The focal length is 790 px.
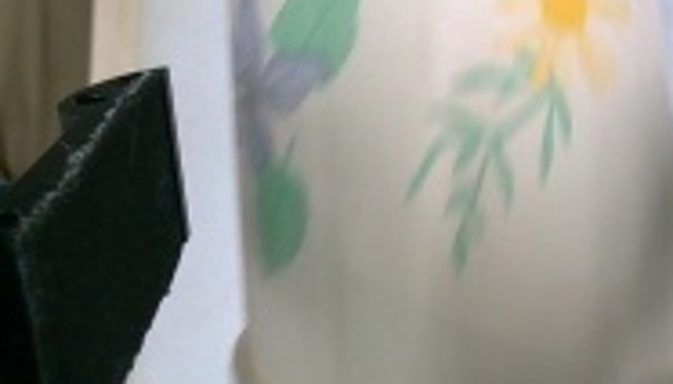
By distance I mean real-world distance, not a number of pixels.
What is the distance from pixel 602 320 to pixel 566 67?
34mm

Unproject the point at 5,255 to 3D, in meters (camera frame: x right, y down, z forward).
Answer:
(-0.028, 0.005, 0.070)

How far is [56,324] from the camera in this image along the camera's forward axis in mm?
77

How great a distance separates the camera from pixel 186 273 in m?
0.220

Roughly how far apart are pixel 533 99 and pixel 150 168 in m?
0.048

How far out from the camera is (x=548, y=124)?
8.8cm

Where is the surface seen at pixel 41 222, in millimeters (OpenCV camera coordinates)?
(-27, 3, 74)

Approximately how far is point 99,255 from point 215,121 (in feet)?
0.483

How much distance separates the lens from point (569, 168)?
8.9cm

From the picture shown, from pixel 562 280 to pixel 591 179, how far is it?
1.5 cm

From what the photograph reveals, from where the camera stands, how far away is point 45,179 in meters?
0.079

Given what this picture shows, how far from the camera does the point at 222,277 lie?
0.721 ft

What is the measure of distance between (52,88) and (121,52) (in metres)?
0.124

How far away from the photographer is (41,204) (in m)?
0.075

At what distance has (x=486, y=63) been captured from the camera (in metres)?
0.087

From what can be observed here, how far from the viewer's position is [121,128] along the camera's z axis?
9.1 cm

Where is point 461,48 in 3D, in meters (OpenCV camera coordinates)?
(0.014, -0.016, 0.087)

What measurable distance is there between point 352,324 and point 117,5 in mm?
167
